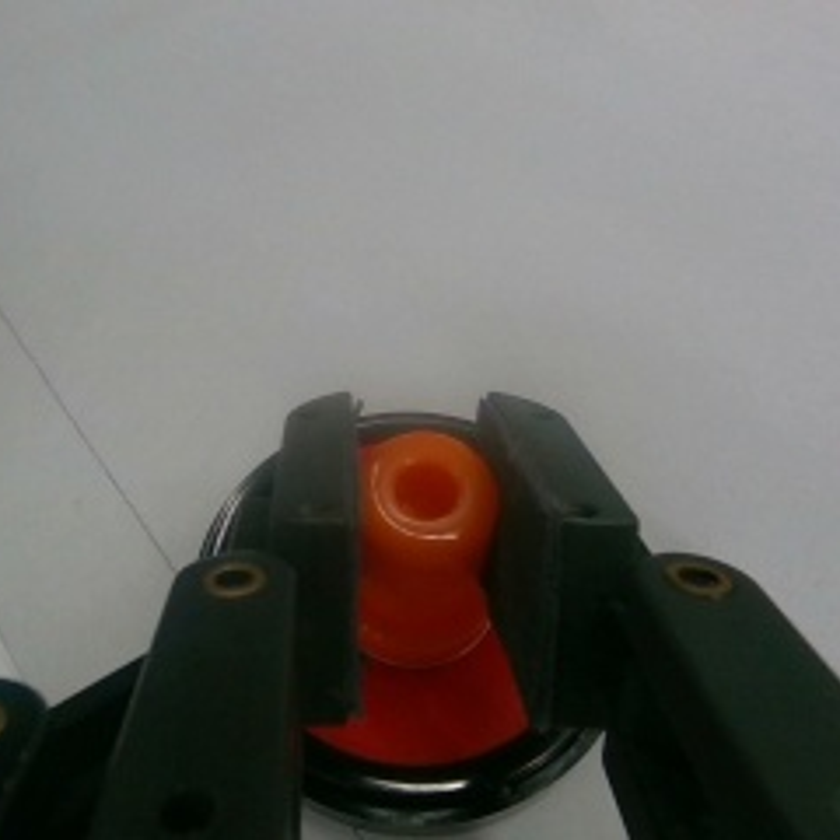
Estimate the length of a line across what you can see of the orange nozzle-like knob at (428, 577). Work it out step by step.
Actual size ≈ 3.0 cm
Edge pixels: (428, 432), (428, 666)
Size in the image = 666 − 432 = 234 px
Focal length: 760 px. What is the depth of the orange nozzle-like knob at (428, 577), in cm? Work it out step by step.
Depth = focal length × actual size ÷ size in the image = 760 × 3.0 ÷ 234 = 9.7 cm
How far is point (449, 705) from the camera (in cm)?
9.0
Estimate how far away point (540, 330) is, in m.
0.17
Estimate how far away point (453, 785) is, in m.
0.10
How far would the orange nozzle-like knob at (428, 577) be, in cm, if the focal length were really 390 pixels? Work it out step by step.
Depth = focal length × actual size ÷ size in the image = 390 × 3.0 ÷ 234 = 5.0 cm
